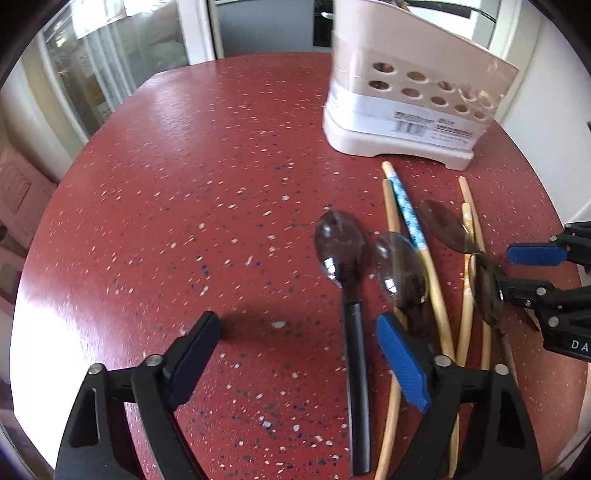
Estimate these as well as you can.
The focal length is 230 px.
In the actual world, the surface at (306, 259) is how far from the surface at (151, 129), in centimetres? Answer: 26.2 centimetres
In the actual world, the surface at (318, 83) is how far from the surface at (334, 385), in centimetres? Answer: 33.9 centimetres
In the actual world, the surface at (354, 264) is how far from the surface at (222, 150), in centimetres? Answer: 15.1 centimetres
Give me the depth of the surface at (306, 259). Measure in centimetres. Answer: 13.6 centimetres
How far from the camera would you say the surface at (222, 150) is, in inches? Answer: 7.2 inches
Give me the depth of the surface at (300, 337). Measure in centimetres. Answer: 11.6 centimetres
